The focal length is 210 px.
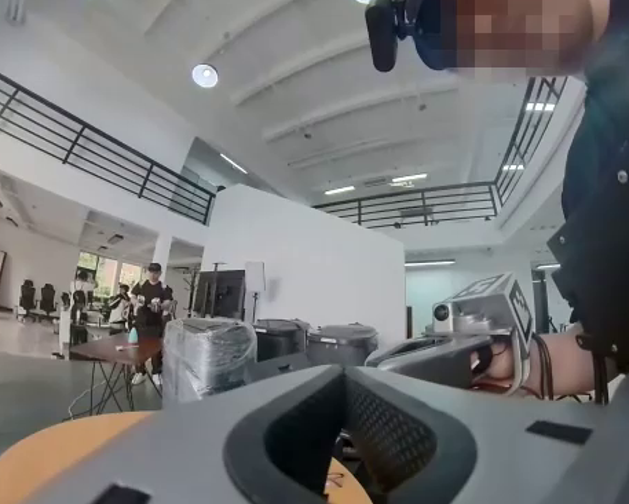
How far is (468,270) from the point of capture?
3977 mm

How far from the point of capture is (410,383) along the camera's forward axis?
0.074m

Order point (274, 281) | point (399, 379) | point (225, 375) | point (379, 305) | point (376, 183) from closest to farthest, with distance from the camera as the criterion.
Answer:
point (399, 379), point (225, 375), point (379, 305), point (274, 281), point (376, 183)

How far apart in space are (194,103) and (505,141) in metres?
7.822

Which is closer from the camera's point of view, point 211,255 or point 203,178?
point 211,255

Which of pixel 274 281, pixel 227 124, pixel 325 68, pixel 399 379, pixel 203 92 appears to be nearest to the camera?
pixel 399 379

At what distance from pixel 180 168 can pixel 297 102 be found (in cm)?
331.7

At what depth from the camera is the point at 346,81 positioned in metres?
4.021

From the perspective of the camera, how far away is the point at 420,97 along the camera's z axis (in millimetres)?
3788

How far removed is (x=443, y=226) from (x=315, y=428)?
4.360 meters

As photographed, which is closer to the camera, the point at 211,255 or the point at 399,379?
the point at 399,379

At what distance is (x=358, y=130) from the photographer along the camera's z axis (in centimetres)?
517.3

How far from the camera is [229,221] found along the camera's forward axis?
4336 mm

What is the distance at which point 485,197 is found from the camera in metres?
3.406

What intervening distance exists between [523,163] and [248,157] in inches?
259.04

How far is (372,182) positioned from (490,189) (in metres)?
3.761

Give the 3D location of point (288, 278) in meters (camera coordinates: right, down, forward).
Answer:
(-0.402, 0.407, 3.153)

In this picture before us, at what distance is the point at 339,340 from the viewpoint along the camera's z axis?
1640 millimetres

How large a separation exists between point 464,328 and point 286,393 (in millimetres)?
178

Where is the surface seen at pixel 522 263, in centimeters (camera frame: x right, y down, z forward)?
(475.4, 23.7, 339.4)

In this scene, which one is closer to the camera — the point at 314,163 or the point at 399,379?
the point at 399,379

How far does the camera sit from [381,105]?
14.164ft

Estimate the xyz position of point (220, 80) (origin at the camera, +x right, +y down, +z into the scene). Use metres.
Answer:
(-2.467, -4.283, 4.248)
